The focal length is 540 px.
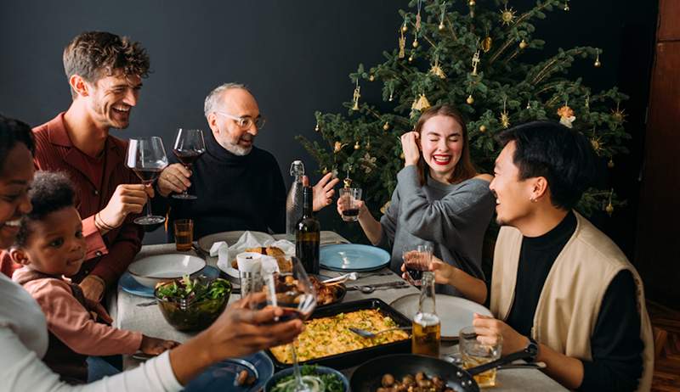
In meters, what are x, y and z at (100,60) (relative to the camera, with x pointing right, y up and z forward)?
(-0.93, 0.53, 2.07)

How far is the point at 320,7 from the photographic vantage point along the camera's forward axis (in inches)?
153

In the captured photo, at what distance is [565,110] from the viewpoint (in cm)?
321

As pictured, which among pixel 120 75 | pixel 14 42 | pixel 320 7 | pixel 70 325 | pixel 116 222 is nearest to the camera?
pixel 70 325

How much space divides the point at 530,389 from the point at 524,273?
505 mm

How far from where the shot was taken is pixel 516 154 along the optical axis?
1.50 m

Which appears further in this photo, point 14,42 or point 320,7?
point 320,7

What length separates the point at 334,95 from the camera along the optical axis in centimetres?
408

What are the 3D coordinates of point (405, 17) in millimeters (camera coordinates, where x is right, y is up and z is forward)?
(423, 1165, 3486)

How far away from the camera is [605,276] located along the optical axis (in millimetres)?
1331

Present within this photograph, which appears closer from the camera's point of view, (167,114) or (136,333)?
(136,333)

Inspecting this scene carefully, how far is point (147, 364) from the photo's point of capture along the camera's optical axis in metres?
0.90

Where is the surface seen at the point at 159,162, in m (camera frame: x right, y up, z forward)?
(-0.63, 0.12, 1.86)

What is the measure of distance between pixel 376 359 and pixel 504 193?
670mm

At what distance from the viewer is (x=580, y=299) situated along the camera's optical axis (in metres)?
1.37

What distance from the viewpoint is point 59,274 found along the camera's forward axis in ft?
4.56

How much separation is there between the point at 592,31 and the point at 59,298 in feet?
14.6

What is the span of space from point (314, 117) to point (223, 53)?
0.81 m

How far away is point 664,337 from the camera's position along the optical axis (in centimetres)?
153

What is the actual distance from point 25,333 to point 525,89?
316 centimetres

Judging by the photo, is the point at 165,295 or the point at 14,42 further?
the point at 14,42

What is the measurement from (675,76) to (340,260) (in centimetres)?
326

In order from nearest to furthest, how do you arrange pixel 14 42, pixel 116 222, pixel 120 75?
pixel 116 222 < pixel 120 75 < pixel 14 42
